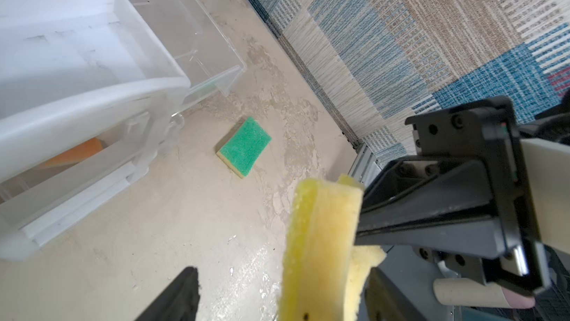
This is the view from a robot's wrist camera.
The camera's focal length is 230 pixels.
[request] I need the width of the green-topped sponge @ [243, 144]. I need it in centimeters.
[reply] I'd say 6.6 cm.
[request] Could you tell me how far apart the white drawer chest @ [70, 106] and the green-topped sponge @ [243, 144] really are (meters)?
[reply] Best guess: 0.359 m.
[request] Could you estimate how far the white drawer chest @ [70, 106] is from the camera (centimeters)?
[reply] About 12.0 cm.
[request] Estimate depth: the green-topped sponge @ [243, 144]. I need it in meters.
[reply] Around 0.477 m.
